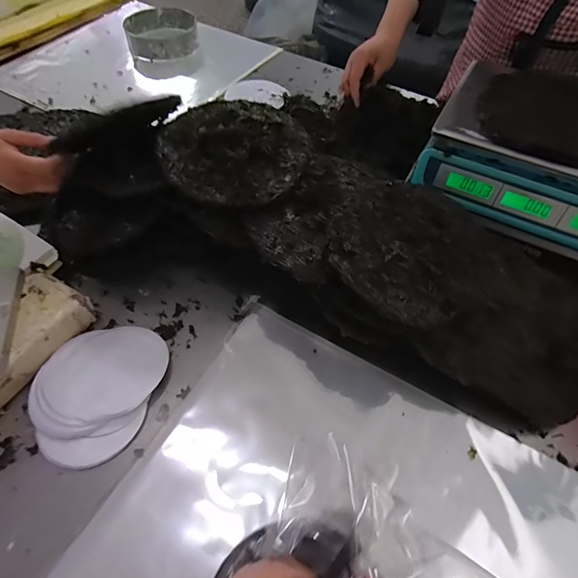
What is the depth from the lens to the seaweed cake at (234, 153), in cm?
52.2
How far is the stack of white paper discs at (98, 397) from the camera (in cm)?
49.2
